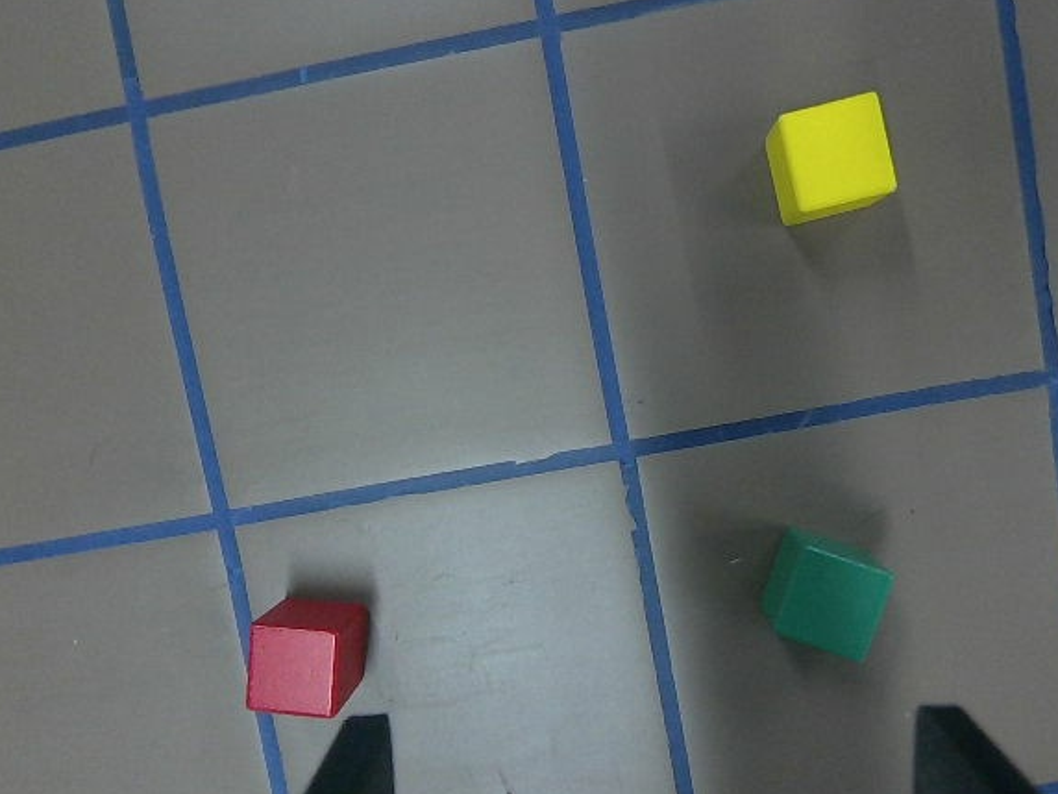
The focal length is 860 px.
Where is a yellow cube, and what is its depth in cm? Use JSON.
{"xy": [831, 167], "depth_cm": 42.3}
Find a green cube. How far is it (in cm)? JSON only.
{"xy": [827, 593], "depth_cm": 44.2}
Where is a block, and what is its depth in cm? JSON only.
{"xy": [306, 663], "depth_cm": 45.8}
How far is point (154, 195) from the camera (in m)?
0.491
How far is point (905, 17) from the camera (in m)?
0.463
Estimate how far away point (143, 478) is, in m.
0.505
